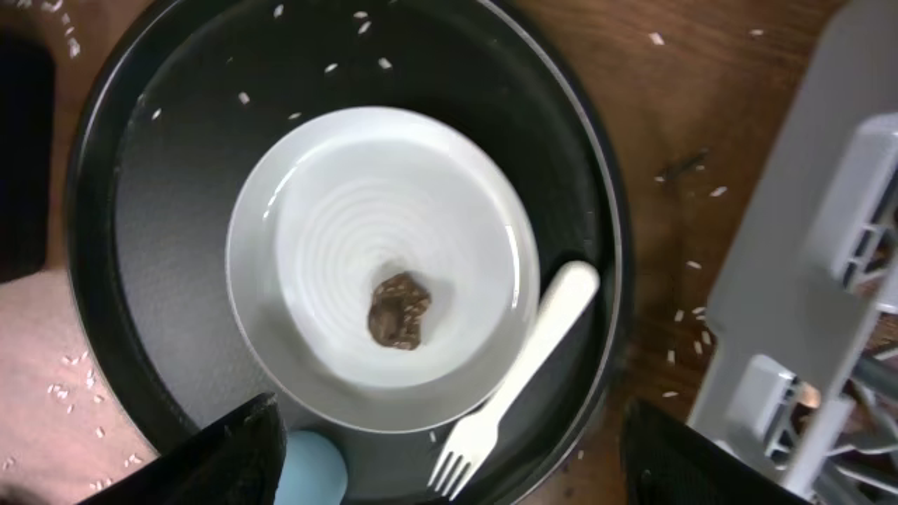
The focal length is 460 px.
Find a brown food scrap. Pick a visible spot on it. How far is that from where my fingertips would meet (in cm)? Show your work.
Where the fingertips would meet: at (444, 419), depth ≈ 9.5 cm
Brown food scrap: at (400, 309), depth ≈ 25.7 cm
Forward = object depth − fingertip depth = 25.7 − 9.5 = 16.2 cm
Right of the fingertips ≈ -2.5 cm
Down from the fingertips ≈ -0.3 cm
Straight-line distance = √(forward² + right² + down²) = √(16.2² + (-2.5)² + (-0.3)²) = 16.4 cm
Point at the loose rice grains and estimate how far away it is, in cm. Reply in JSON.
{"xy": [58, 387], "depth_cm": 35.4}
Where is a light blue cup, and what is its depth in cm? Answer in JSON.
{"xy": [312, 470], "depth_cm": 26.7}
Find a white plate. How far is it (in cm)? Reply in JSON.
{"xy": [364, 223], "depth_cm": 27.3}
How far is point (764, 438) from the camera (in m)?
0.18
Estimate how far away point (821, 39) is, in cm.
21.6
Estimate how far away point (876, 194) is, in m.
0.17
